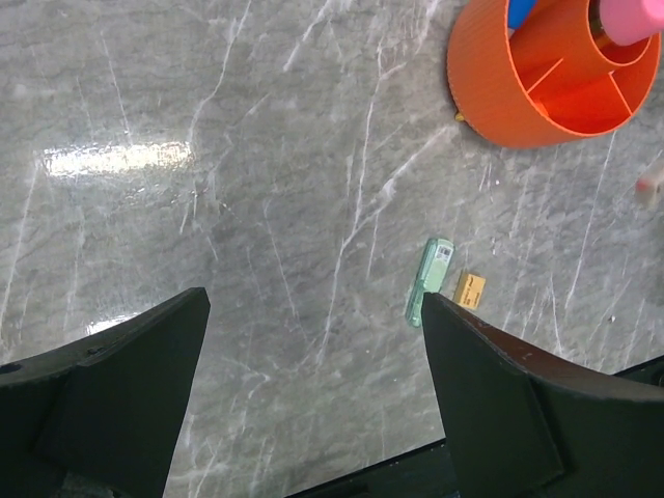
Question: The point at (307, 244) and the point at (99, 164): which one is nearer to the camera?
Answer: point at (99, 164)

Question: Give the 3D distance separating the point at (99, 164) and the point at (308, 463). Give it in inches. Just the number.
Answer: 12.0

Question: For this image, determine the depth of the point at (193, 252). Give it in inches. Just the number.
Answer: 12.3

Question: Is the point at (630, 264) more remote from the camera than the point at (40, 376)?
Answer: yes

